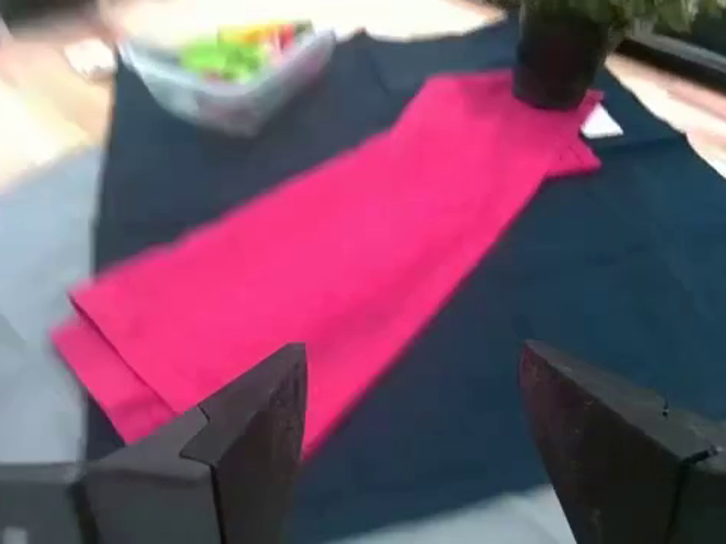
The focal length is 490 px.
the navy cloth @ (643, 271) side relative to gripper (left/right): right
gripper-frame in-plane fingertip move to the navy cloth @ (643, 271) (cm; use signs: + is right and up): (16, -5)
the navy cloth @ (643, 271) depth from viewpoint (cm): 31
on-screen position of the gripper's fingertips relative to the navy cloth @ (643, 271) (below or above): below
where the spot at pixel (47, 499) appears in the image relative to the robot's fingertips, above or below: below
